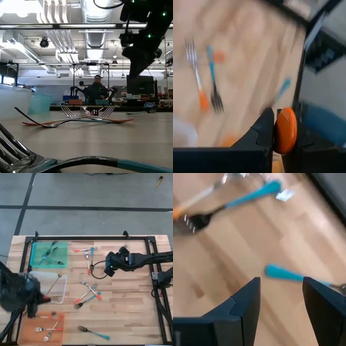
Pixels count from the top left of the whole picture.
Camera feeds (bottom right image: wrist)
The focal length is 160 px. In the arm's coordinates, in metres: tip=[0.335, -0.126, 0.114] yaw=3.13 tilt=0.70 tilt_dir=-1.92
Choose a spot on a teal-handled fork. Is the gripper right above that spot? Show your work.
Teal-handled fork: at (283, 273)
Going straight down, the gripper lands at: (254, 295)
Offset right in the picture ≈ 0.044 m
Offset up in the picture ≈ 0.034 m
Picture right, in the arm's axes = (cos(yaw), sin(yaw)) = (cos(3.13), sin(3.13)) = (-1.000, 0.012)
Picture up, in the arm's axes = (-sin(yaw), cos(yaw)) = (-0.012, -1.000)
Move = offset right × picture right + offset up × picture up = 0.044 × (-1.000, 0.012) + 0.034 × (-0.012, -1.000) = (-0.044, -0.033) m
Goal = tip + move = (0.335, -0.126) + (-0.044, -0.033) = (0.291, -0.159) m
Length of the move = √((-0.044)² + (-0.033)²) = 0.055 m
Lined up (within 0.02 m)? 0.055 ≥ 0.02, so no
